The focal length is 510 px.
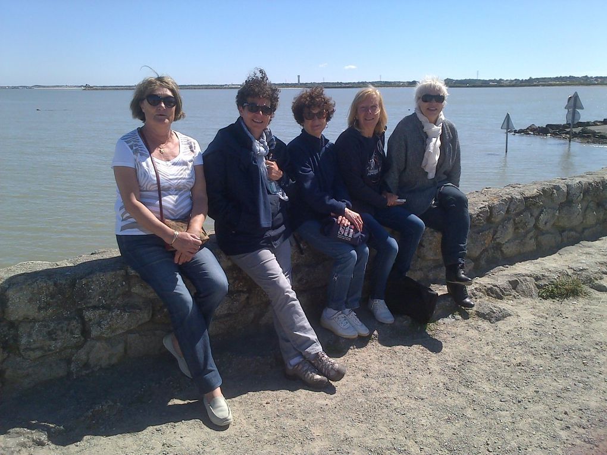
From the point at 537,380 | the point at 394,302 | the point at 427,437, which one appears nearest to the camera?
the point at 427,437

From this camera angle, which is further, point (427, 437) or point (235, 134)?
point (235, 134)

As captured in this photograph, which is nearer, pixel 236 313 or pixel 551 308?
pixel 236 313

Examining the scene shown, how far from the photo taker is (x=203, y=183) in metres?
3.18

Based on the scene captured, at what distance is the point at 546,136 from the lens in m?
29.9

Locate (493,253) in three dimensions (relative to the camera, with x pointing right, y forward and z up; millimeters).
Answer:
(1766, 4773, -243)

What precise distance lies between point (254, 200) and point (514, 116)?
157 feet

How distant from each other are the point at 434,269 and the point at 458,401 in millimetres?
1606

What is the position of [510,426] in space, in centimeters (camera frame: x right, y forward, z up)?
(112, 276, -107)

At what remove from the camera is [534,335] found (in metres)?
3.71

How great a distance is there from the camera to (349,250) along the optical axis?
3523 mm

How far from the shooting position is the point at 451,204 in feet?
13.2

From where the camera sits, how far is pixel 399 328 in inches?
149

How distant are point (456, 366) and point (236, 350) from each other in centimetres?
144

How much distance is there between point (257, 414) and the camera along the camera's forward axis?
111 inches

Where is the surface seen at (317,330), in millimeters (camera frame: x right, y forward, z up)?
(100, 3658, -733)

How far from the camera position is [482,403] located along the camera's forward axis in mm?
2951

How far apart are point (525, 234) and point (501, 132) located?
94.2ft

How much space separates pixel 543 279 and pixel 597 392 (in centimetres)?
159

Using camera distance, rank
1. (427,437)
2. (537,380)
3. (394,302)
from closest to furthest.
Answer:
(427,437) < (537,380) < (394,302)

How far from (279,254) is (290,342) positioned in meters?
0.59

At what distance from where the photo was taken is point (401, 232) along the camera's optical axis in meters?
3.96
